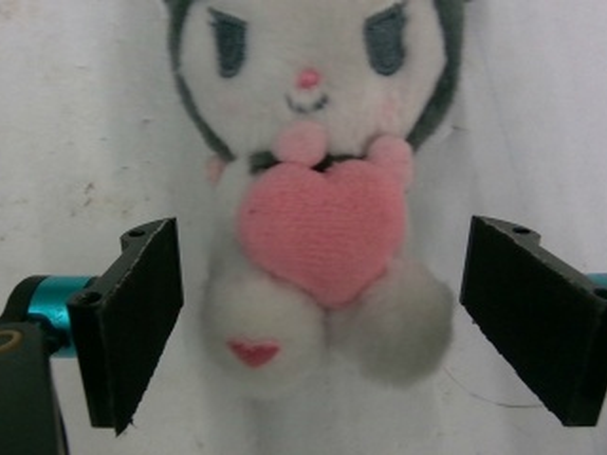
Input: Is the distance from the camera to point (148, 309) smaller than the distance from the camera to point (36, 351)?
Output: nope
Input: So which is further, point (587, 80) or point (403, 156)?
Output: point (587, 80)
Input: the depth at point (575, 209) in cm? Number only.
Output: 11.9
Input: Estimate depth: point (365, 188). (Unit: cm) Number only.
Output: 8.1
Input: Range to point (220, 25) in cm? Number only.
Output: 8.3
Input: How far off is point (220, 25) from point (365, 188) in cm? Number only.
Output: 4.4
